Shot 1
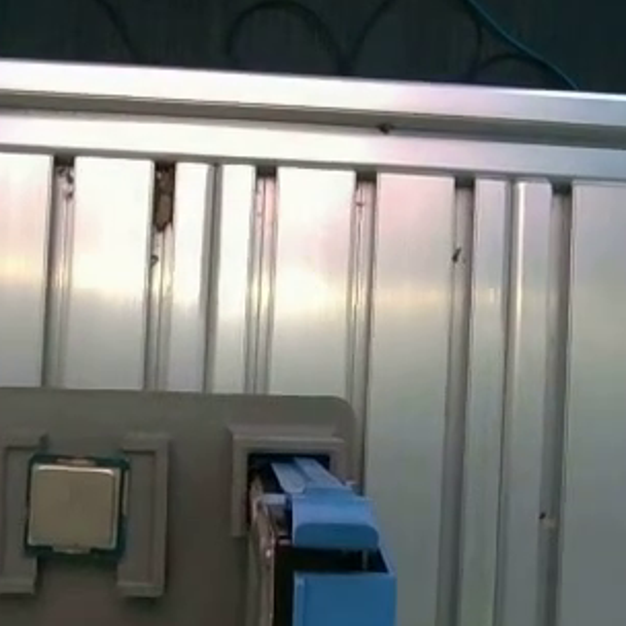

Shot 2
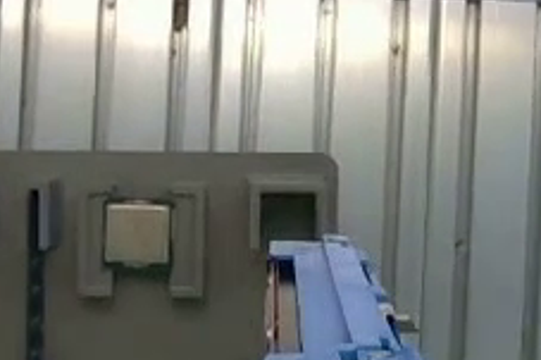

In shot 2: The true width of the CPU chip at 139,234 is 3.4 centimeters.
